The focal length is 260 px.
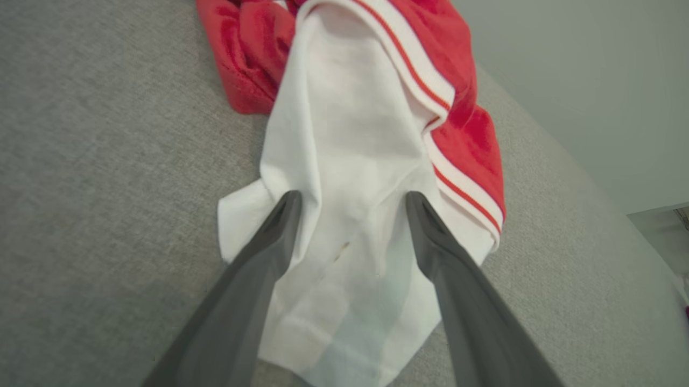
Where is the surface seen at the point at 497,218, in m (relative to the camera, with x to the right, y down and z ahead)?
(0.068, 0.014, 0.117)

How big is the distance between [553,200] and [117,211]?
0.800 ft

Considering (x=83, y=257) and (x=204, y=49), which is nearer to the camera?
(x=83, y=257)

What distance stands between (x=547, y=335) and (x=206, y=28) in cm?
21.7

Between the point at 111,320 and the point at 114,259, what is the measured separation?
0.015 metres

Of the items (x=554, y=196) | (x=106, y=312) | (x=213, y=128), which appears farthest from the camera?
(x=554, y=196)

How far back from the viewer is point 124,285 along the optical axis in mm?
68

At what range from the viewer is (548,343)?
13.2 cm

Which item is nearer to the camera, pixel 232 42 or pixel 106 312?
pixel 106 312

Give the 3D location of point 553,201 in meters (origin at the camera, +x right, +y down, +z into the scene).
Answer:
(0.150, 0.010, 0.187)

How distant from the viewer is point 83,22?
3.32 inches

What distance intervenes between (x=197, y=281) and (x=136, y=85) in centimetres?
6.8

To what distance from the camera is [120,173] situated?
0.247ft

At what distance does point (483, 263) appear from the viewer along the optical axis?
0.127 meters

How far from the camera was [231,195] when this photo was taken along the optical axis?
8.8 centimetres

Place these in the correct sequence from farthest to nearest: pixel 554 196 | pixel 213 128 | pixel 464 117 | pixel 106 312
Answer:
pixel 554 196
pixel 464 117
pixel 213 128
pixel 106 312

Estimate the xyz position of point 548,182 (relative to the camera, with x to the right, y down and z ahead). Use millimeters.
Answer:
(152, -4, 194)

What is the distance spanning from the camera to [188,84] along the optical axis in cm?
9.2

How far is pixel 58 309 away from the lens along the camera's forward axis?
6.1 centimetres

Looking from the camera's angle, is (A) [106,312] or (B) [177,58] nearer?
(A) [106,312]

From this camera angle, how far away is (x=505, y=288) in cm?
12.9

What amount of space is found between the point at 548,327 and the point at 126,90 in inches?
8.51

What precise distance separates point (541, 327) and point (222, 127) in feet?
0.585
